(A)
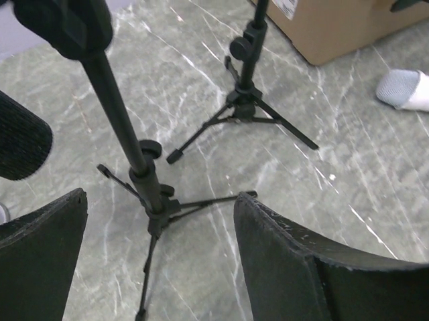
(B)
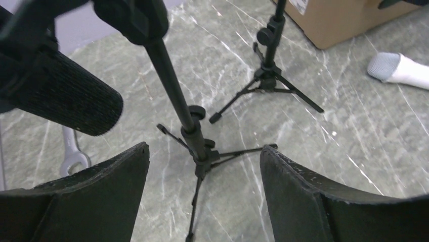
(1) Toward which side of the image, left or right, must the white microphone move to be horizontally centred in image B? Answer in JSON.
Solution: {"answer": "left"}
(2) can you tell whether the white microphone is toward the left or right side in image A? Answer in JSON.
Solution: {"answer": "right"}
